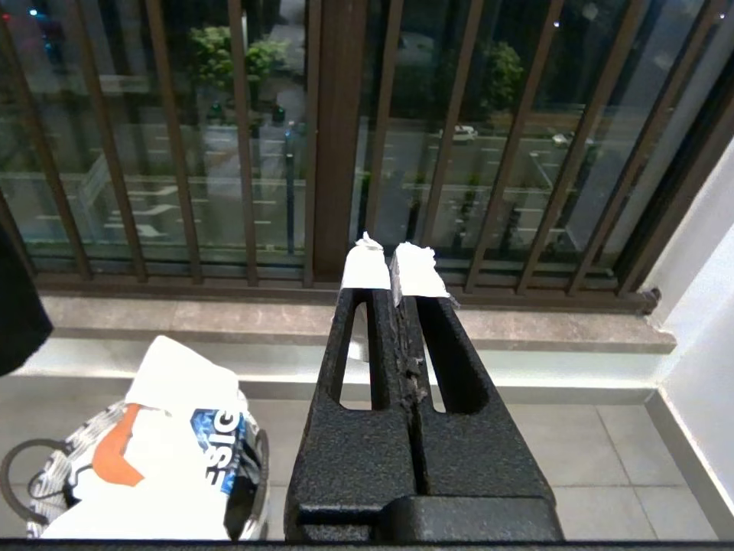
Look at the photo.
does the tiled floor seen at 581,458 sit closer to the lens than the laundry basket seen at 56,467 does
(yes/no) No.
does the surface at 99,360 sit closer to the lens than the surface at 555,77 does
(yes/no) No.
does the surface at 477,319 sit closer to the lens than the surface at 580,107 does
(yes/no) No.
